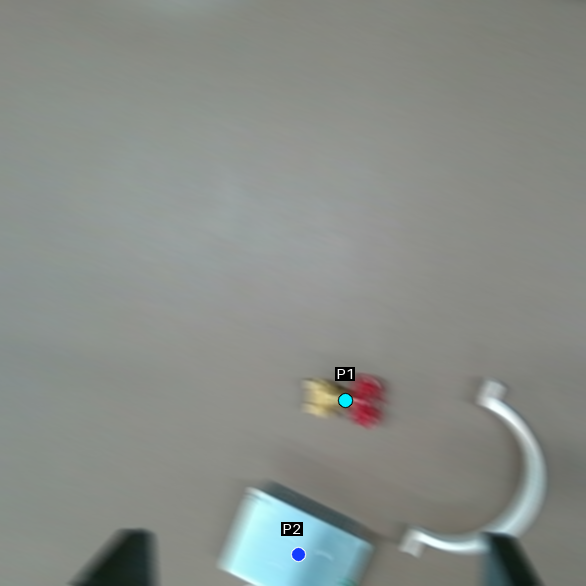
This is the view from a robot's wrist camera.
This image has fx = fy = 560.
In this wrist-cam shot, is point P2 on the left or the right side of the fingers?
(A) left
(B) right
(A) left
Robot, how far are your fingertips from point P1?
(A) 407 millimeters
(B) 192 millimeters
(A) 407 millimeters
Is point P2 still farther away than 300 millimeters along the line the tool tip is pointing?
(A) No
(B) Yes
(B) Yes
